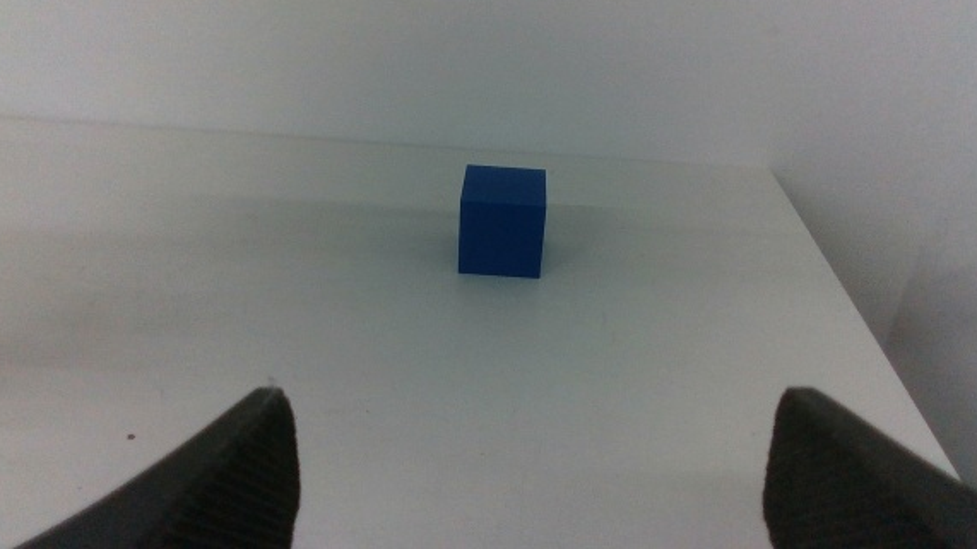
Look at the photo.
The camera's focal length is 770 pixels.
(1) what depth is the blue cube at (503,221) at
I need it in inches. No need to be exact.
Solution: 18 inches
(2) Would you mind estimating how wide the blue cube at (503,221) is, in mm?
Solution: 50 millimeters
